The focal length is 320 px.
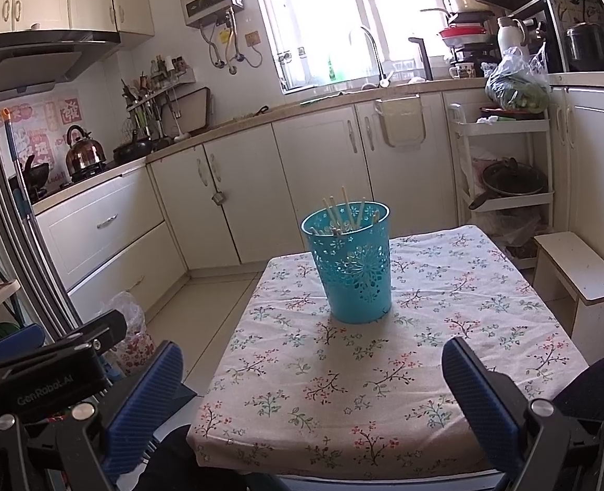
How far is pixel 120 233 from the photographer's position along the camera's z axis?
4.402 feet

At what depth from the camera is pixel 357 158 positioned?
51.21 inches

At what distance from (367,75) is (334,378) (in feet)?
5.637

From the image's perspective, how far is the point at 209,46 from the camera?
167.4cm

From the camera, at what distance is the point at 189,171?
1.512m

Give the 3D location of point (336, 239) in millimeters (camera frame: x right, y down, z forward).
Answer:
(44, -7, 411)

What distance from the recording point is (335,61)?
1.640 metres

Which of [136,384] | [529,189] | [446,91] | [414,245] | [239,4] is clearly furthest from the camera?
[239,4]

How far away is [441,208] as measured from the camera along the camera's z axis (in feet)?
4.256

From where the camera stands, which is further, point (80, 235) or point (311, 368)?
point (80, 235)

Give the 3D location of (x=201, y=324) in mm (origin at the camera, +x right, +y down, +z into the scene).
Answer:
(-455, 354, 1369)

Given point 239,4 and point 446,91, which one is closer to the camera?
point 446,91

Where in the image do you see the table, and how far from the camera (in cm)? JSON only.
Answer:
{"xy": [365, 400], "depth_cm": 33.3}

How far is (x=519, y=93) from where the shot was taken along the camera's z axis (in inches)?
30.45

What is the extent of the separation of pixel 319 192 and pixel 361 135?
31.5 cm

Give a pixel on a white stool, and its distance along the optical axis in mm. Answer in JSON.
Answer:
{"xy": [584, 280], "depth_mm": 579}

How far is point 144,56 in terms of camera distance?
1.763 m

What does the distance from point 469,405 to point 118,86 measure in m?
2.447

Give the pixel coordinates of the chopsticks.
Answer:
(347, 203)

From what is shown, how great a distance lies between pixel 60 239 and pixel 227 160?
836 millimetres
